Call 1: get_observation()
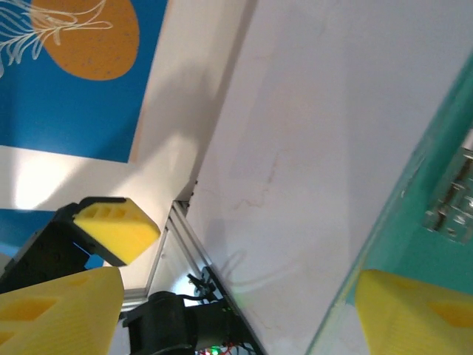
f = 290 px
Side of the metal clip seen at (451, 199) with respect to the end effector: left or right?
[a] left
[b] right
[b] right
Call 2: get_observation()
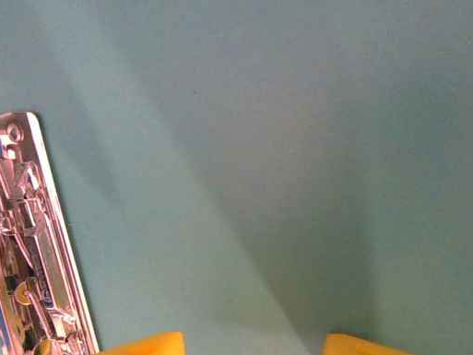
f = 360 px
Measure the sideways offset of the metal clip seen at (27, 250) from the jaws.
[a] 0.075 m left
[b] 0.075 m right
[a] 0.075 m left
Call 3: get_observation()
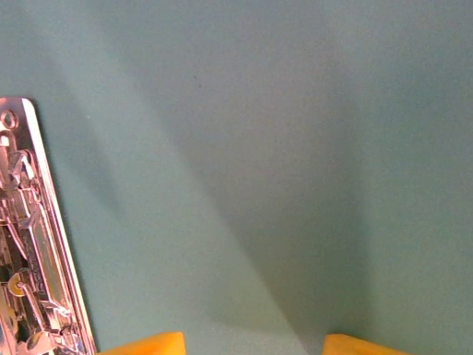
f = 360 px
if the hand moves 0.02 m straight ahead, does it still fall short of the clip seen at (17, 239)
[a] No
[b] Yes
[b] Yes
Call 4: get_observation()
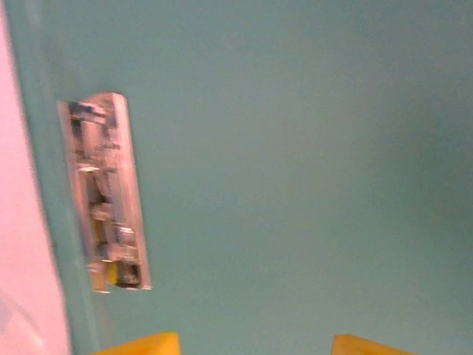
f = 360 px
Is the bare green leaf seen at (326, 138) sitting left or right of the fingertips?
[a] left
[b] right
[b] right
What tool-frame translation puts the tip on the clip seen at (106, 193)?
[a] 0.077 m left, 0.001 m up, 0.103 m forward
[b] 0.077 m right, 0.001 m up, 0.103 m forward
[a] 0.077 m left, 0.001 m up, 0.103 m forward
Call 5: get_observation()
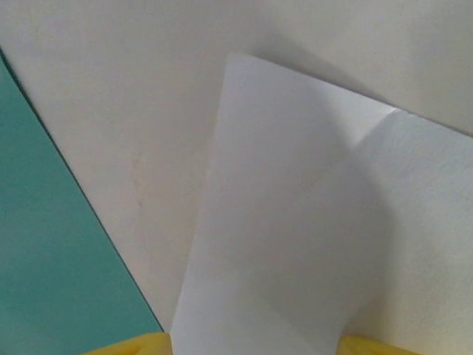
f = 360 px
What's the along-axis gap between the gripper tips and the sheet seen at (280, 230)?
0.009 m.
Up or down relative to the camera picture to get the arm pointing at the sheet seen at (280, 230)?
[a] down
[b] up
[b] up
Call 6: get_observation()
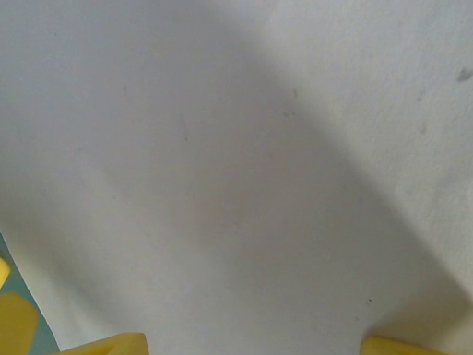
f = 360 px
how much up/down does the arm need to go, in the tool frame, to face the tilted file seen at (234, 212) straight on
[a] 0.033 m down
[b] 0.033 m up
[b] 0.033 m up
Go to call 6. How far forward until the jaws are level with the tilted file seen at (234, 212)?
0.014 m.
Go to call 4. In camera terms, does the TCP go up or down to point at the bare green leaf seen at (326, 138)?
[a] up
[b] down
[a] up
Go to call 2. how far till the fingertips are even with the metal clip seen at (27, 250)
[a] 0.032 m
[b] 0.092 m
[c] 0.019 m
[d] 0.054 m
[a] 0.032 m
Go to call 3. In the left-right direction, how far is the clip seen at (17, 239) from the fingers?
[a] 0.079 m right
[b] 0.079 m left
[b] 0.079 m left
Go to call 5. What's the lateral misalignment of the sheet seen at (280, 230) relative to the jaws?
0.006 m right.
